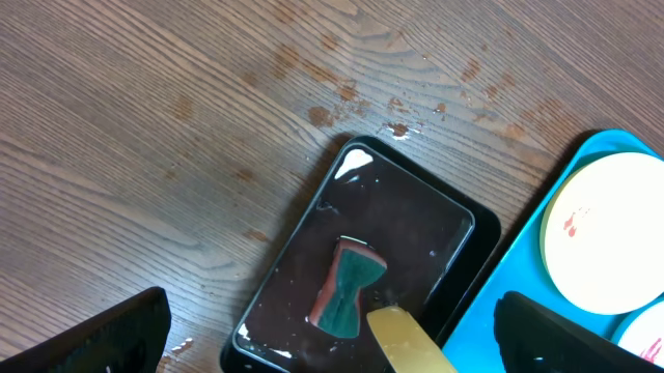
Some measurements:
[request] Is the tool tip left of the black tray at [301, 259]?
[reply] no
